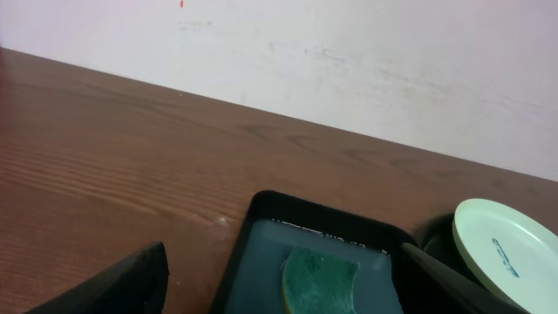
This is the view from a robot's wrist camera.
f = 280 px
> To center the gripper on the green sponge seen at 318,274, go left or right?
Right.
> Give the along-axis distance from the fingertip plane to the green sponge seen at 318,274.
11.6 cm.
